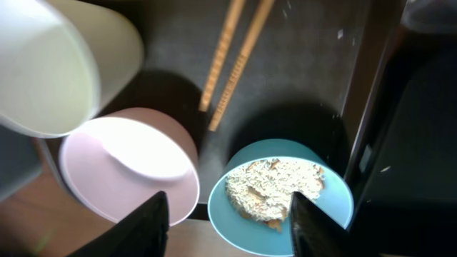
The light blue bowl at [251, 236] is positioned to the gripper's right.
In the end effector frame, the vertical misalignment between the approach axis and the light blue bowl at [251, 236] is twelve centimetres down.
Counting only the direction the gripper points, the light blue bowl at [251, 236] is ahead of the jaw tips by nine centimetres.
